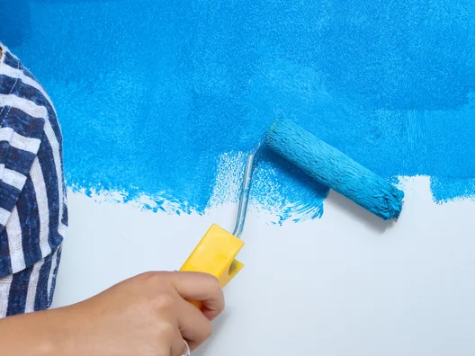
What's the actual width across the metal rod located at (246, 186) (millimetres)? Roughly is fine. ~6mm
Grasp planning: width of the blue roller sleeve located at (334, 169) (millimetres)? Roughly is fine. ~25mm
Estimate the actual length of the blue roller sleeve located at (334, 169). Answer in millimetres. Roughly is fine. ~112mm
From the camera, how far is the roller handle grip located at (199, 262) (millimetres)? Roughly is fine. ~606mm
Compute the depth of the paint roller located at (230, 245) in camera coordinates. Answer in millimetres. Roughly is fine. ~612mm
